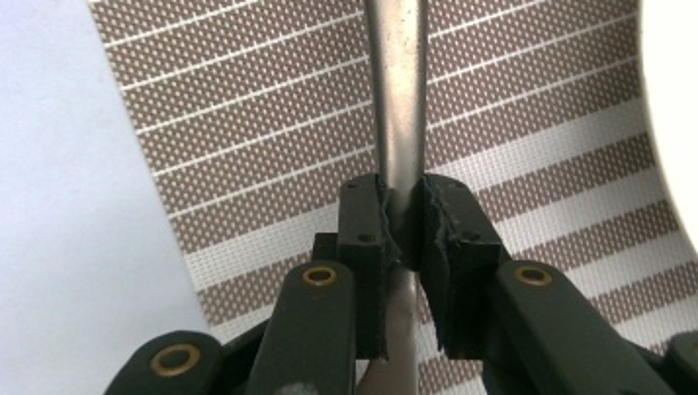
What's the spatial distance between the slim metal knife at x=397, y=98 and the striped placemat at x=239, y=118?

2.1 inches

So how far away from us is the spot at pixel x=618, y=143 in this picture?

5.2 inches

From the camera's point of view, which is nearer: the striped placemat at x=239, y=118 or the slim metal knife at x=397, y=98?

The slim metal knife

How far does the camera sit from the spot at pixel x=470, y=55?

5.1 inches

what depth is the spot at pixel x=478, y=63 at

5.1 inches

